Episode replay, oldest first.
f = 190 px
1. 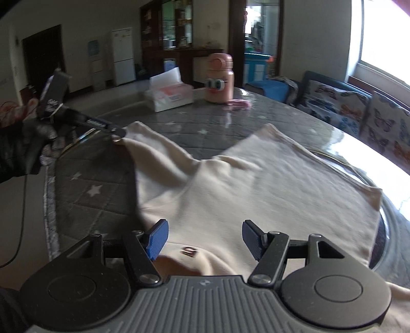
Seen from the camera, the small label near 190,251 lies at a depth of 16.6cm.
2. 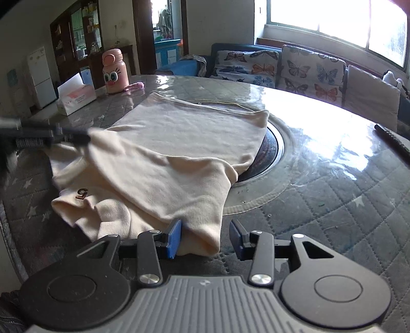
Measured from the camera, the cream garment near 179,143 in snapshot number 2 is 29.7cm away.
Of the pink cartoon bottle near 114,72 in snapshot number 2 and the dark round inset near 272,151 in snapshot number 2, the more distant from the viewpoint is the pink cartoon bottle.
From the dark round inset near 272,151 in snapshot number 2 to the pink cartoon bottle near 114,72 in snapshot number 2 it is 53.1cm.
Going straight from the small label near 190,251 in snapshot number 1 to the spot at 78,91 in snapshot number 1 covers 508.0cm.
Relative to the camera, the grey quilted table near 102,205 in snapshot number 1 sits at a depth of 23.4cm.
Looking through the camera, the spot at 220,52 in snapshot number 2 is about 158.6cm away.
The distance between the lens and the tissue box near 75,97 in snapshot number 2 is 44.7cm.
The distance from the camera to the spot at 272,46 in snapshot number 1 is 325.6cm.
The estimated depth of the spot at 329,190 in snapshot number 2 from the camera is 21.6cm.
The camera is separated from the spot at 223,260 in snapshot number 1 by 17.3cm.
